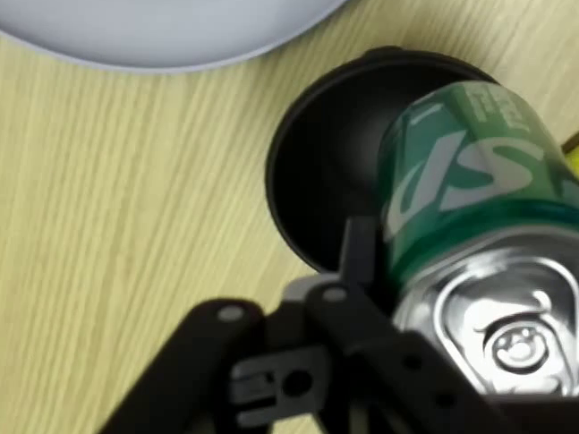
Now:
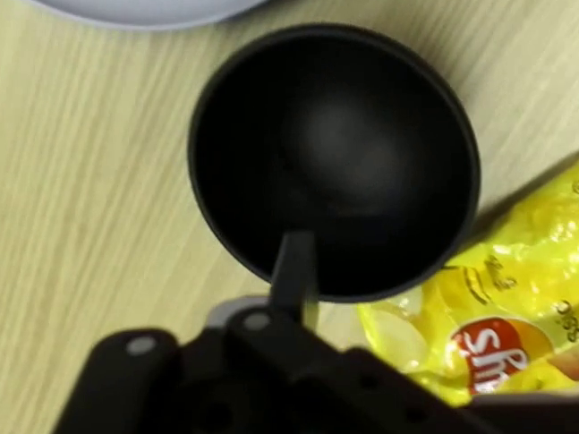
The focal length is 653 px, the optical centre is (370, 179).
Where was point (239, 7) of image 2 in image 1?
[278, 40]
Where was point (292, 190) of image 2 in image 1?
[346, 194]
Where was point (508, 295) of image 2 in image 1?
hidden
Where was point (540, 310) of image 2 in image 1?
hidden
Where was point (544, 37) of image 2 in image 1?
[563, 23]
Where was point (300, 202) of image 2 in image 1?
[355, 205]
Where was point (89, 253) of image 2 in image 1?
[140, 281]
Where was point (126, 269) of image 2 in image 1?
[179, 289]
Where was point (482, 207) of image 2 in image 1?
hidden
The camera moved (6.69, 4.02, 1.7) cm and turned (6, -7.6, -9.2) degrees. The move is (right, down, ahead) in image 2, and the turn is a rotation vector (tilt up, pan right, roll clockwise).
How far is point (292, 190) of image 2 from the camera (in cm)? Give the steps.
Match in image 1: (346, 194)
Lens distortion: small
With the camera's turn undone = (346, 194) rotated by (-6, 7.6, 9.2) degrees = (425, 266)
Parallax in x = 425 - 292 = 133 px
Pixels from centre = 425 - 370 = 55 px
Depth = (focal length * move right - pixels from centre * move ahead) / parallax = (653 * 6.69 - 55 * 1.7) / 133 = (4368.57 - 93.5) / 133 = 4275.07 / 133 = 32.1 cm
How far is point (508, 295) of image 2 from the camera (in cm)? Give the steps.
Match in image 1: hidden, so can't triangulate
Depth by eye ≈ 31.7 cm
